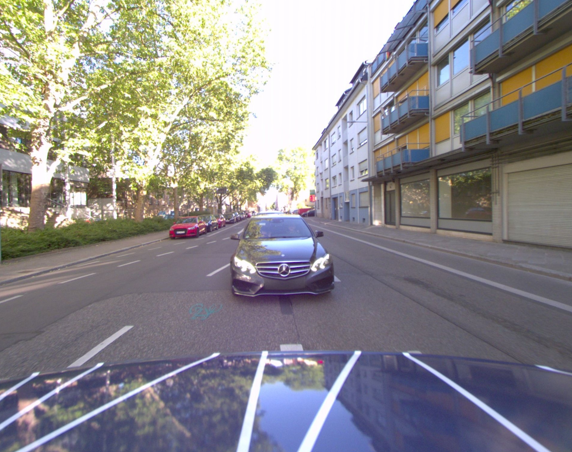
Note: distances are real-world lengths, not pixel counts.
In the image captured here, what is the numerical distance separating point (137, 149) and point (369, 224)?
1807 cm

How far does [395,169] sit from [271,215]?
26.7 feet

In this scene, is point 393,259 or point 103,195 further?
point 103,195

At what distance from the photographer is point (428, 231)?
15.6 metres

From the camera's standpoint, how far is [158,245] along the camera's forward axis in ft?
48.2

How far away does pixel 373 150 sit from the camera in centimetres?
2257

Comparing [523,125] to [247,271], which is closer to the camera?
[247,271]

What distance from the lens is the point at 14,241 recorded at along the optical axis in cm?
919

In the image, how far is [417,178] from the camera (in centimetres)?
1664

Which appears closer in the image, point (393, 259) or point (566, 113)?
point (566, 113)

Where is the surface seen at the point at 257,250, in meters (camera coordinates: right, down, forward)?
(-0.56, 0.46, 5.25)

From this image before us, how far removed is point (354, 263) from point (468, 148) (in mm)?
6095

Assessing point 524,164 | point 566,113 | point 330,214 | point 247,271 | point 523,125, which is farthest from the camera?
point 330,214

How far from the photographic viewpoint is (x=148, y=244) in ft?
48.2

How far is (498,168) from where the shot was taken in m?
10.8

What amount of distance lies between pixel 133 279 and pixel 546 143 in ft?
42.0

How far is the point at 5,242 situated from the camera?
901 centimetres

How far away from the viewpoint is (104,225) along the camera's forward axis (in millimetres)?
16006

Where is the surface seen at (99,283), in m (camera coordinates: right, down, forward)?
(-4.79, 1.46, 6.74)

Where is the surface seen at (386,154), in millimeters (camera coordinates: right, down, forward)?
(7252, -5299, 20581)

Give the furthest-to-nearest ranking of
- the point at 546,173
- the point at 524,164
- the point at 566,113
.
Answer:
the point at 524,164 > the point at 546,173 > the point at 566,113

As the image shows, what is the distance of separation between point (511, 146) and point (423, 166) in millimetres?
4406

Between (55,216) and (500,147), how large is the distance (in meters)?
26.6
